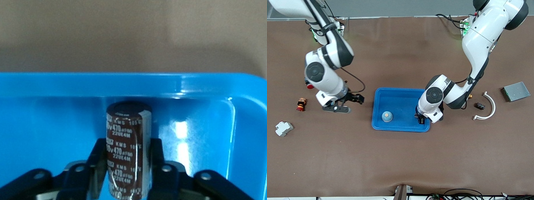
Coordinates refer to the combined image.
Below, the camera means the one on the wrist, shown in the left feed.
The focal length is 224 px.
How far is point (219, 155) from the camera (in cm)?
16.6
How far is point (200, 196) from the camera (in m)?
0.104
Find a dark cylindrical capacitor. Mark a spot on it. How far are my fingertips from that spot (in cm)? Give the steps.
Where the fingertips would meet: pixel (128, 160), depth ≈ 16.4 cm
Dark cylindrical capacitor: pixel (127, 149), depth ≈ 13.6 cm
Forward = object depth - fingertip depth = 13.6 - 16.4 = -2.8 cm
Right of the fingertips ≈ 0.1 cm
Down from the fingertips ≈ -1.7 cm
Straight-line distance = √(forward² + right² + down²) = √((-2.8)² + 0.1² + (-1.7)²) = 3.3 cm
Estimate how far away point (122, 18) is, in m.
0.147
